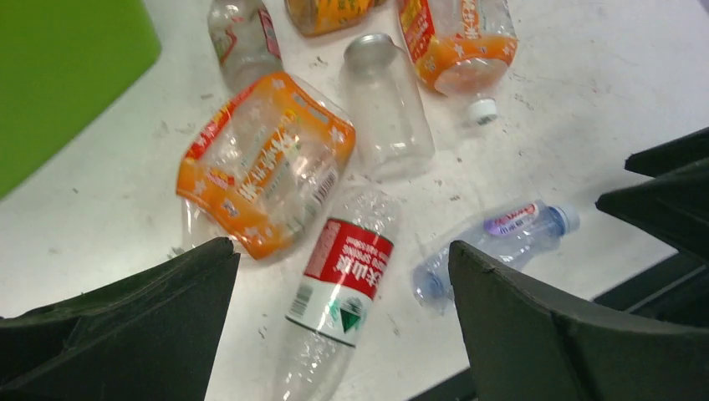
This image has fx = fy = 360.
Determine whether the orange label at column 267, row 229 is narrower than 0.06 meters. No
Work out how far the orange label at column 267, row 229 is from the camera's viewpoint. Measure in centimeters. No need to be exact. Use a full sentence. In this image, the depth of the orange label at column 267, row 229 is roughly 30 centimeters.
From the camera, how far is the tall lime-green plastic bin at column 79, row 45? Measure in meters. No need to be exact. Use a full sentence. Relative to the camera, the tall lime-green plastic bin at column 79, row 45 sits at a depth of 0.28 meters.
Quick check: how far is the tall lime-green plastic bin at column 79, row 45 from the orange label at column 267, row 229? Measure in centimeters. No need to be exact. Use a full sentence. The straight-line distance between the tall lime-green plastic bin at column 79, row 45 and the orange label at column 267, row 229 is 20 centimeters.
